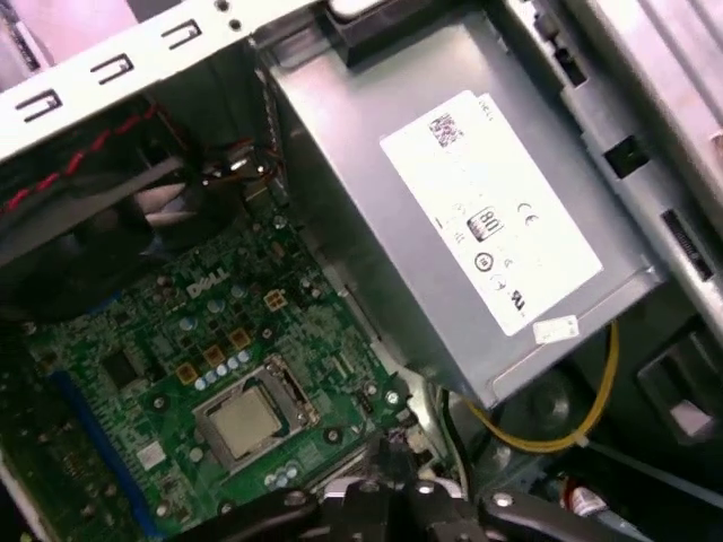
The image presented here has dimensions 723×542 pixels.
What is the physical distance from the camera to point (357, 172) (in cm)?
14.8

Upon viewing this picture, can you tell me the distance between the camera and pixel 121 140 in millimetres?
138

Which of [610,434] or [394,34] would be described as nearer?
[394,34]

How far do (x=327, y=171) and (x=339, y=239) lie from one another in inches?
2.52

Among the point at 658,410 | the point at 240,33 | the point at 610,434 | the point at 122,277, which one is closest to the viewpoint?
the point at 240,33

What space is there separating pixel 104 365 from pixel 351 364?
0.147 m

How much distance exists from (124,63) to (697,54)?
0.576 ft

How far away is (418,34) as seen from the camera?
0.503ft

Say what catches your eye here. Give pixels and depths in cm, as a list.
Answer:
- small square silver-topped cpu (245, 420): 26.5 cm

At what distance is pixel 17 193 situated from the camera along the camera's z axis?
13.0 cm

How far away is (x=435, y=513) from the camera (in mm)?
101

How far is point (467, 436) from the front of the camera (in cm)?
29.6

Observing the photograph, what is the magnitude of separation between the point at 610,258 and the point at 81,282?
0.684 ft

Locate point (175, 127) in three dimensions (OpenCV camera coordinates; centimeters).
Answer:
(-7.5, -6.0, 17.8)

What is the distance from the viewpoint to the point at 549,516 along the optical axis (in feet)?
0.317

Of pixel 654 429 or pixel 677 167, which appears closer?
pixel 677 167

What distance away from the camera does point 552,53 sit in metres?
0.149

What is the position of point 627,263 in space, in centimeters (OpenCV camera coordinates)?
(9.3, -0.5, 15.6)
